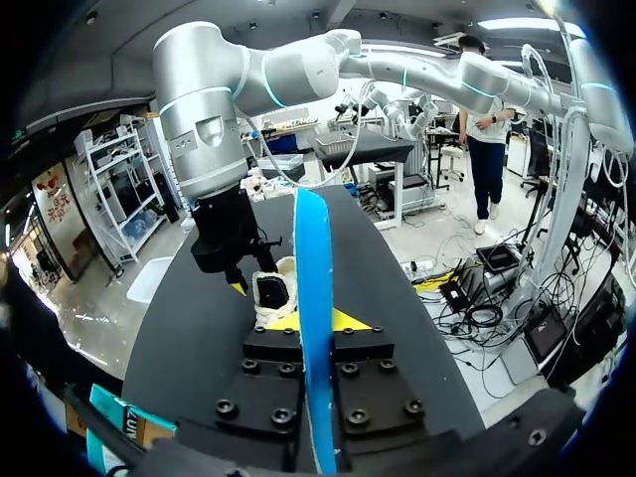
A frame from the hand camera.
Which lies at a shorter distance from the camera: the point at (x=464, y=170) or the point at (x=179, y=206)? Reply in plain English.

The point at (x=464, y=170), it seems.

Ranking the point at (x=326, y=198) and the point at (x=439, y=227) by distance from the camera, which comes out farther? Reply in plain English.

That's the point at (x=439, y=227).

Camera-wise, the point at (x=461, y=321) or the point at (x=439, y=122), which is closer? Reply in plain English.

The point at (x=461, y=321) is nearer.

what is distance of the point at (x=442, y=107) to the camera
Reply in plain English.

3.54 m.

